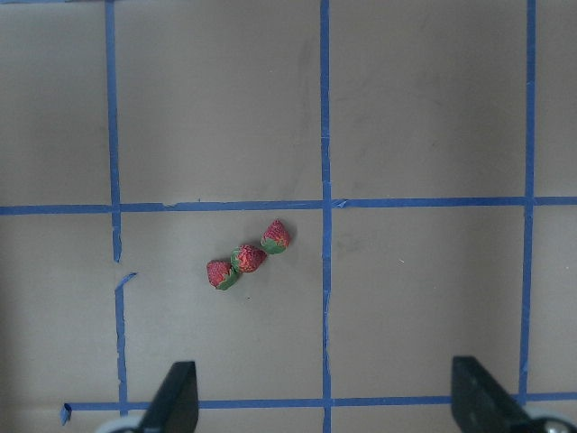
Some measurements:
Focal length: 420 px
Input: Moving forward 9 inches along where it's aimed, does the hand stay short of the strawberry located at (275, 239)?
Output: yes
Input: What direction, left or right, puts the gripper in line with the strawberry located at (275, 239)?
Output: left
